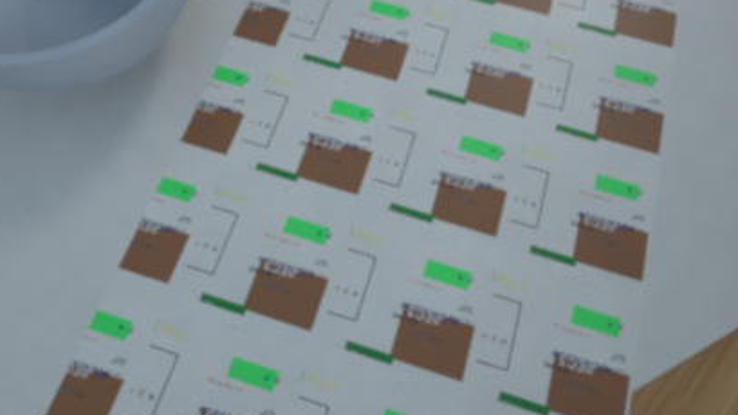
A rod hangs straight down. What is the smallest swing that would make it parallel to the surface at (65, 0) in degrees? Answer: 90 degrees
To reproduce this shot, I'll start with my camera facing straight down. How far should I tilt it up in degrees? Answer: 22 degrees
